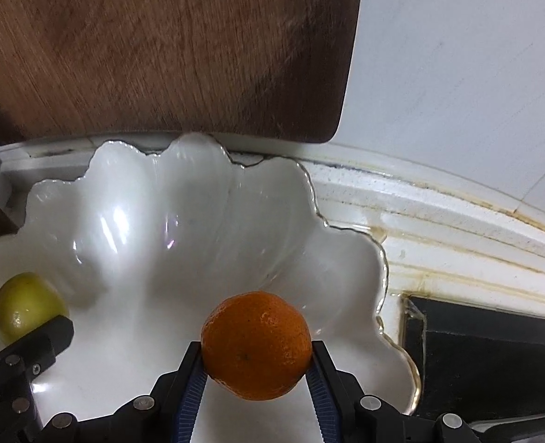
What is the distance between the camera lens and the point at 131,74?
104 mm

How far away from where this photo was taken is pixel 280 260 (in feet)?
0.55

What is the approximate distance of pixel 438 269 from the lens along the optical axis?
0.19 meters

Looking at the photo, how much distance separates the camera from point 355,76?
126 mm

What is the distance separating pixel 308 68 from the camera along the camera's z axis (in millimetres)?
93

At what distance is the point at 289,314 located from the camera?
0.10 m

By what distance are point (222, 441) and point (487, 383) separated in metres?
0.19

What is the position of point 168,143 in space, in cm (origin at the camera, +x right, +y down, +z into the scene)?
(-6.8, -5.4, 17.9)

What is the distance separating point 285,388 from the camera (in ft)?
0.30

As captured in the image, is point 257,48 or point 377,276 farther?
point 377,276

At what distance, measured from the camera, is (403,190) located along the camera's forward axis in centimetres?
17.7

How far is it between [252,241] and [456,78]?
0.15 meters

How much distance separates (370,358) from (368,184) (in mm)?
108

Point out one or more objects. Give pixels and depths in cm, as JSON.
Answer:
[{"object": "bowl", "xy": [159, 240], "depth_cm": 18.8}, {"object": "orange mandarin", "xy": [256, 337], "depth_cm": 9.3}, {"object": "lemon", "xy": [26, 305], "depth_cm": 9.6}]

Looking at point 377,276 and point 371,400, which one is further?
point 377,276

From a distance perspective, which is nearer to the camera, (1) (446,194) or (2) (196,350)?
(2) (196,350)

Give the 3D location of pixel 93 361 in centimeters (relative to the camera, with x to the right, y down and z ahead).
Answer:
(-12.4, 9.2, 15.3)

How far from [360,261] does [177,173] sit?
12.0 cm
